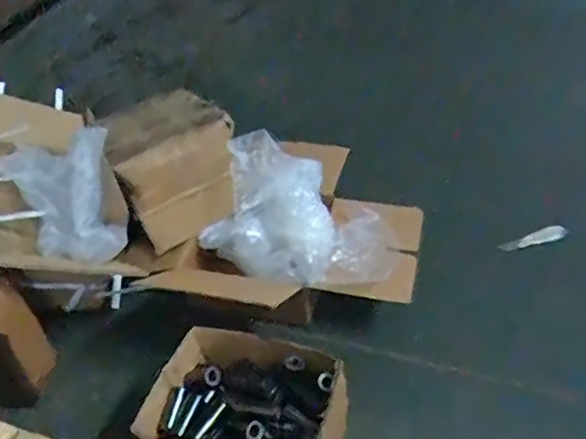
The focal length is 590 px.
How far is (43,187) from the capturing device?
2.979 feet

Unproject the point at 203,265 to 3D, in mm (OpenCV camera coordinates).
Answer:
(-138, 70, 906)

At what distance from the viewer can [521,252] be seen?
772mm

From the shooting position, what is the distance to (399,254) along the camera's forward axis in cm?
86.9

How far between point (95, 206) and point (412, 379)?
527 millimetres

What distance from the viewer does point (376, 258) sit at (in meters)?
0.871

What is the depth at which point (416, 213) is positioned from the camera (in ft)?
3.118

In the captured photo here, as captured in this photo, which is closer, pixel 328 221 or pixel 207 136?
pixel 328 221

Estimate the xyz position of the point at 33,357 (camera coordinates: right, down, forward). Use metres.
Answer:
(-0.367, 0.195, 0.832)

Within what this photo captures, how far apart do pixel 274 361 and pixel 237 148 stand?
379mm

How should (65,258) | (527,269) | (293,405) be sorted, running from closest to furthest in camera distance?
1. (293,405)
2. (527,269)
3. (65,258)

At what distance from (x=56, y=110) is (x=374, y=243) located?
64.0 cm

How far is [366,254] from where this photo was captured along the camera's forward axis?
2.871 ft

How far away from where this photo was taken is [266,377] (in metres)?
0.684

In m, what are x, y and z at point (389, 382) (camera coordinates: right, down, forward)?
(0.138, 0.232, 0.838)

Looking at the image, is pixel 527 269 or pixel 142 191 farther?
pixel 142 191

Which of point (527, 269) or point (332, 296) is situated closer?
point (527, 269)

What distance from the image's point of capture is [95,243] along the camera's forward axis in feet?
2.767

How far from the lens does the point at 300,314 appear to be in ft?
2.852

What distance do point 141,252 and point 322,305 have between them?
29.5 cm

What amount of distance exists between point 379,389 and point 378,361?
40mm

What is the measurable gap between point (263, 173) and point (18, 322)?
40.7 cm

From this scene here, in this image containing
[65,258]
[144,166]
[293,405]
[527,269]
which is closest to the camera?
[293,405]
